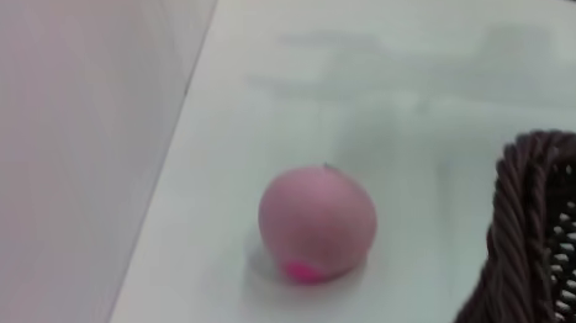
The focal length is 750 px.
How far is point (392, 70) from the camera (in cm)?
67.5
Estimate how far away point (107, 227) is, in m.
0.489
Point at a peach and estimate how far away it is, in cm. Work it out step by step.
Location: (317, 224)
Opposite edges: (304, 167), (332, 279)
Size in pixels = √((332 − 304)² + (279 − 167)²) = 115 px
Actual size ≈ 7.7 cm
Depth = focal length × actual size / size in pixels = 750 × 7.7 / 115 = 50.2 cm
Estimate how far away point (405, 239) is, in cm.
53.2
